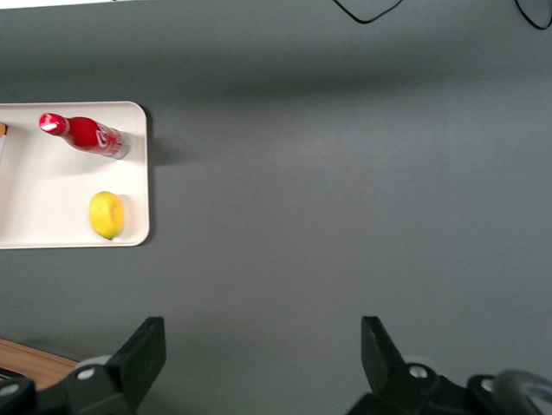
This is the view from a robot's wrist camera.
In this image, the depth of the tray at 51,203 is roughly 0.616 m.
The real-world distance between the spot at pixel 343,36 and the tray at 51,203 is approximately 0.627 m.
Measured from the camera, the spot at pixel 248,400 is 0.622 m away.
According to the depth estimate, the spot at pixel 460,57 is 0.630 m from the camera.
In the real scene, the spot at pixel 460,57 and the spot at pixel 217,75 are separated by 0.465 m, point to point.
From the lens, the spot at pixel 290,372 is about 0.624 m away.
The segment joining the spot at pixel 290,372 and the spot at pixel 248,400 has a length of 0.096 m.
